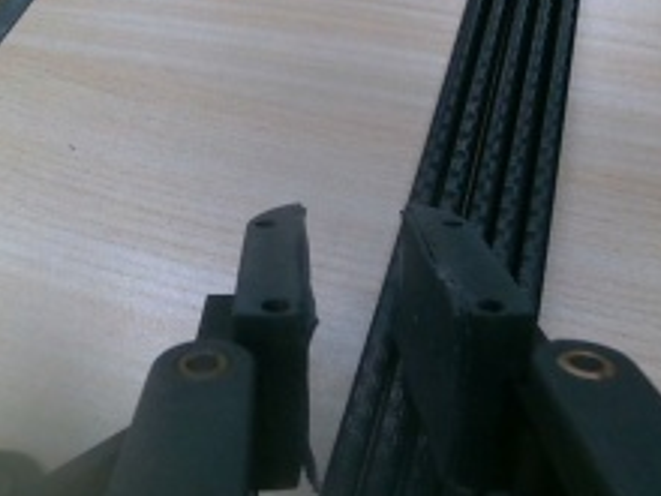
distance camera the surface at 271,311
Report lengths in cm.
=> 7.6 cm
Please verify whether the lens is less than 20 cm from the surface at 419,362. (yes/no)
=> Yes
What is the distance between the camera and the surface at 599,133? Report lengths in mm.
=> 141 mm
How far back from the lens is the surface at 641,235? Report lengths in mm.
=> 130 mm
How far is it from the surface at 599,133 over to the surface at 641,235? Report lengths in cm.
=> 2.5 cm
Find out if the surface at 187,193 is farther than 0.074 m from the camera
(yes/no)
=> Yes
